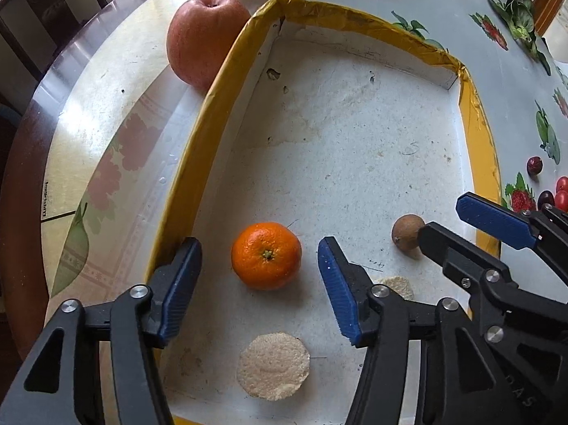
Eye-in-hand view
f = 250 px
<question>Quick one: is the tangerine seen at column 266, row 253 under 2 centimeters wide?</question>
<answer>No</answer>
<question>please estimate depth for the tangerine seen at column 266, row 253</question>
<answer>Maybe 11.4 centimeters.</answer>
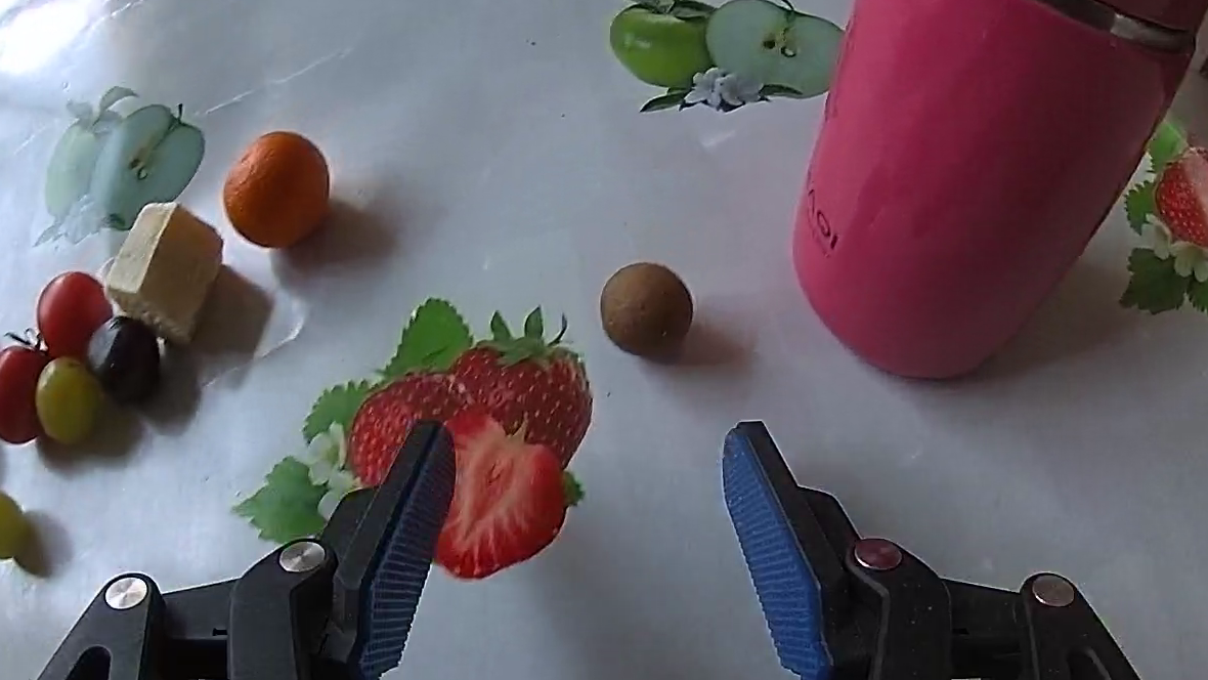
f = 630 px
<question>Quick one: is the small brown fruit seen at column 646, row 308 under 1 centimeter wide?</question>
<answer>No</answer>
<question>please estimate depth for the smaller pale chunk seen at column 168, row 262</question>
<answer>Maybe 15.3 centimeters.</answer>
